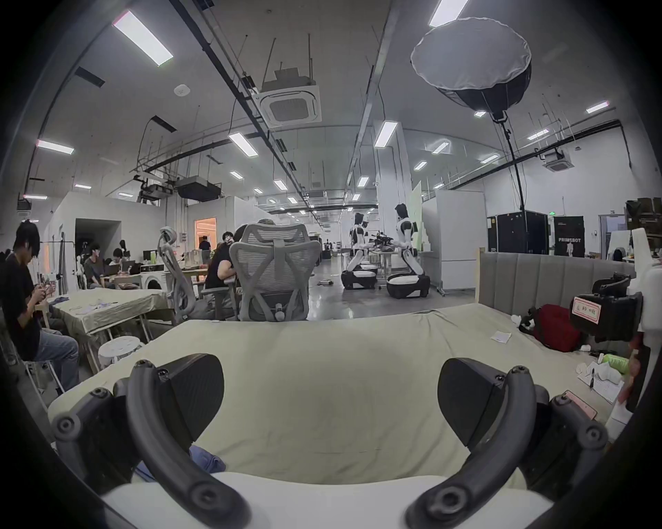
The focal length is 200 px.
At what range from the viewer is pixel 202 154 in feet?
17.66

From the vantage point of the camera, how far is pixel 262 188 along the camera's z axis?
7.55 m

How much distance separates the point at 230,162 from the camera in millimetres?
6193

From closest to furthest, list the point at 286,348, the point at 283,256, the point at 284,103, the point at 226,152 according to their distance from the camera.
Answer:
the point at 286,348 < the point at 283,256 < the point at 284,103 < the point at 226,152

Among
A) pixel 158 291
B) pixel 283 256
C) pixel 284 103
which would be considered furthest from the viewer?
pixel 284 103

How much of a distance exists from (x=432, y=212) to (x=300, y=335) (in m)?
3.30

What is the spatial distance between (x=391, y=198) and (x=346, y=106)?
3.15 metres

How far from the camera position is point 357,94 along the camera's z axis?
383.5 cm

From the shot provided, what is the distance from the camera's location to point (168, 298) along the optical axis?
158.6 centimetres

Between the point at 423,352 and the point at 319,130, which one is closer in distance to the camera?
the point at 423,352

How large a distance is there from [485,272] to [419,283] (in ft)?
6.23

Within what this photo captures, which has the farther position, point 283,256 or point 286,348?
point 283,256

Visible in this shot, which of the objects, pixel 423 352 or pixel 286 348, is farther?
pixel 286 348

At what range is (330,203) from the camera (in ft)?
26.00

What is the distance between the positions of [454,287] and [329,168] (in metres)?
6.68

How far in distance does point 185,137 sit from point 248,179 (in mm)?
3248

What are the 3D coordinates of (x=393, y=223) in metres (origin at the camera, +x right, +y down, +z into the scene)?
(1.910, -1.283, 5.802)

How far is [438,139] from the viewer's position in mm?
5654

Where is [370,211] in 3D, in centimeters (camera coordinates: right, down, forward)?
(151.1, -207.6, 734.1)

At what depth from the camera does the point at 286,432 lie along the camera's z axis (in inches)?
13.44

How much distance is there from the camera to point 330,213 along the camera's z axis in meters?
7.49

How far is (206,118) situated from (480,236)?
7.19 m

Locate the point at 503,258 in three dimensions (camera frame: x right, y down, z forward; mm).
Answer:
(988, -40, 848)
